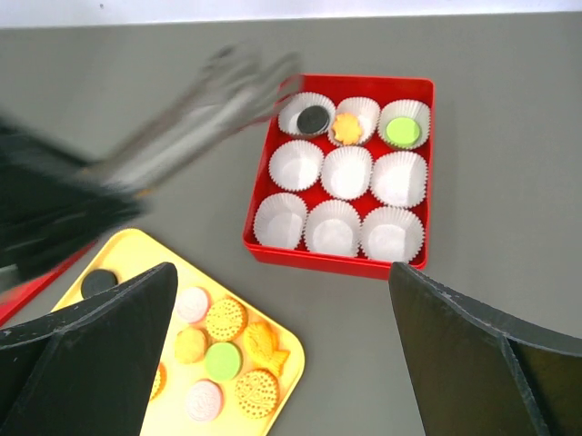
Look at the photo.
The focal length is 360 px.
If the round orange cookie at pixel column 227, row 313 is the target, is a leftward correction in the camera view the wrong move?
no
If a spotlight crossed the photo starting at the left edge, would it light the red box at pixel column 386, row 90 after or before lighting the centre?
after
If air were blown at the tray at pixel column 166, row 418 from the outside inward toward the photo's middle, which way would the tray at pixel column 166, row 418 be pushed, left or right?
right
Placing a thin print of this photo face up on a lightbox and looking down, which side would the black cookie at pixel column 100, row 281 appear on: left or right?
left
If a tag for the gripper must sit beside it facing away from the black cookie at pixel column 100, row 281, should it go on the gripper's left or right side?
right
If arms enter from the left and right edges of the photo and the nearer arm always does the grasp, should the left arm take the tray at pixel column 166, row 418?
yes
